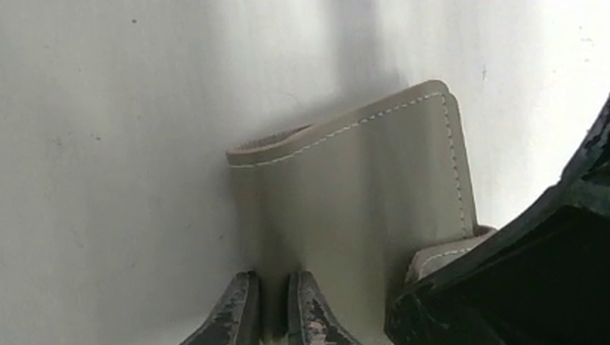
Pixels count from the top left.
Work out how far point 85,22 is from the camera's viewpoint. In meters, please. Return JSON.
Answer:
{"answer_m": 0.118}
Find the distance between point 492,194 and the camera. In meters, please. Return JSON.
Answer:
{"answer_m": 0.195}
What is the distance between the camera and point 322,12? In meters, please. Return JSON.
Answer:
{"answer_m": 0.152}
Which of these two is further from the camera: point 545,154, point 379,342? Return JSON.
Answer:
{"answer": "point 545,154"}
Check whether the distance from the camera to point 176,148 is below 0.2m. Return JSON.
Answer:
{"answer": true}
need distance point 545,154 to point 501,83
In meters, please. Return JSON.
Answer:
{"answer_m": 0.033}
How distant is point 322,12 from point 85,22? In meters, please. Return JSON.
Answer:
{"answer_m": 0.057}
What's the camera's distance to point 501,83? In meters, please. Return JSON.
Answer:
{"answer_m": 0.194}
